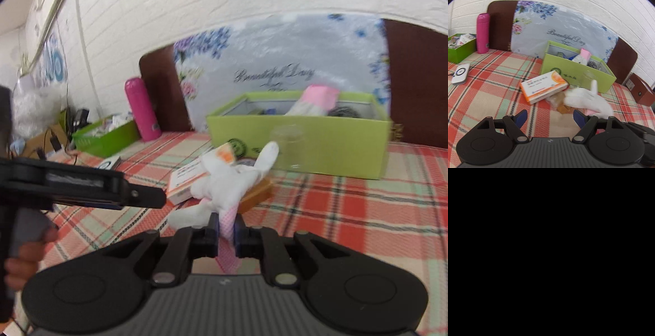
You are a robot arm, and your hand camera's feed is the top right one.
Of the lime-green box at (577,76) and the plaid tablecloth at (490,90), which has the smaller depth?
the plaid tablecloth
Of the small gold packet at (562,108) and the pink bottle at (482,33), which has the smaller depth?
the small gold packet
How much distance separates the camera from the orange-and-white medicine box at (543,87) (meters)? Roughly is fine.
approx. 0.25 meters
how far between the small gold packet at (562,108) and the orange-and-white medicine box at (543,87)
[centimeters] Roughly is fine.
approx. 7 centimeters
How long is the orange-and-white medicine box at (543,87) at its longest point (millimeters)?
approx. 115 millimeters
